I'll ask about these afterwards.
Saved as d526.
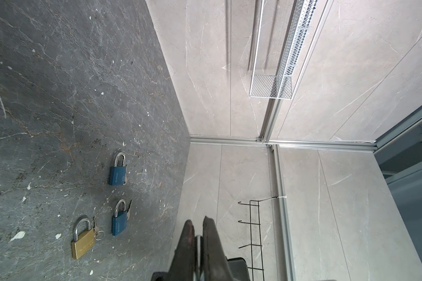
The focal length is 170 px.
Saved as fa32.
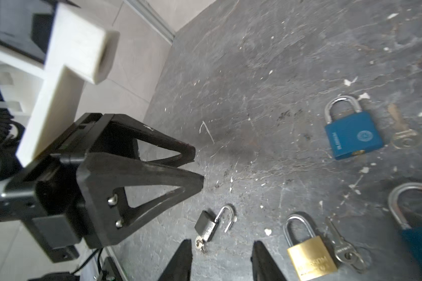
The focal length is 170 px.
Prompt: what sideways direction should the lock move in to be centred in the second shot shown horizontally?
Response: Left

